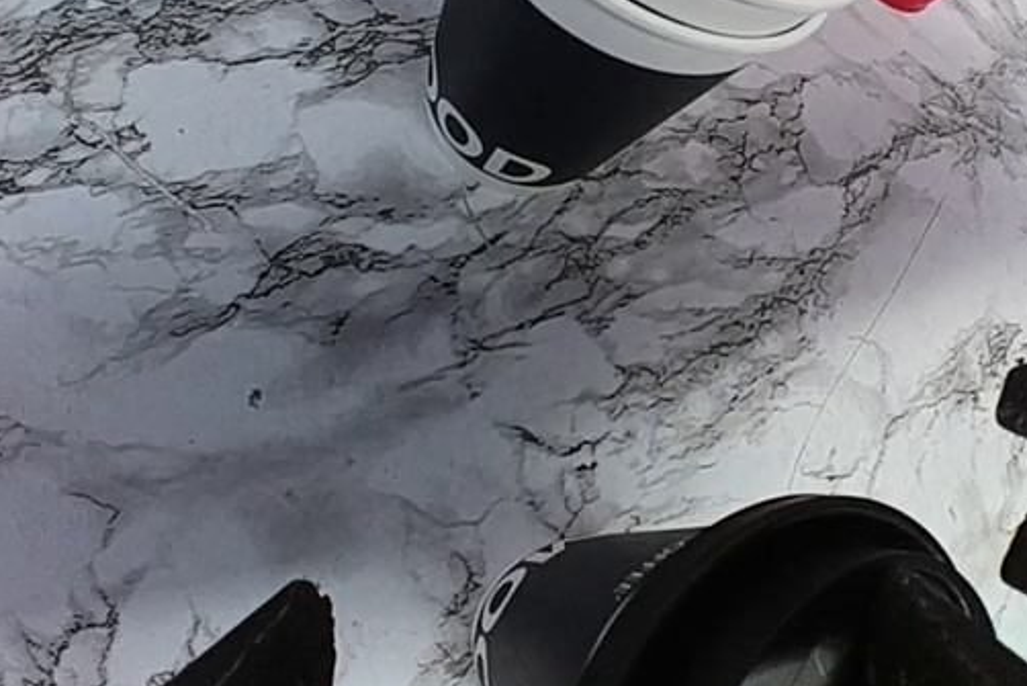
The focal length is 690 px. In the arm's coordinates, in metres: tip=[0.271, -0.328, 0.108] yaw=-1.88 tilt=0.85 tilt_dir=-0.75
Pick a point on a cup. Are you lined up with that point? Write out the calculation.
Cup: at (551, 74)
Going straight down, the gripper lands at: (600, 623)
Error right in the picture ≈ 0.001 m
Error up in the picture ≈ 0.106 m
Picture right, in the arm's axes = (cos(yaw), sin(yaw)) = (cos(-1.88), sin(-1.88)) = (-0.304, -0.953)
Picture up, in the arm's axes = (-sin(yaw), cos(yaw)) = (0.953, -0.304)
Move = error right × picture right + error up × picture up = 0.001 × (-0.304, -0.953) + 0.106 × (0.953, -0.304) = (0.101, -0.033) m
New position = tip + move = (0.271, -0.328) + (0.101, -0.033) = (0.372, -0.361) m
Distance to move = √(0.101² + (-0.033)²) = 0.106 m
Lined up (within 0.02 m)? 0.106 ≥ 0.02, so no
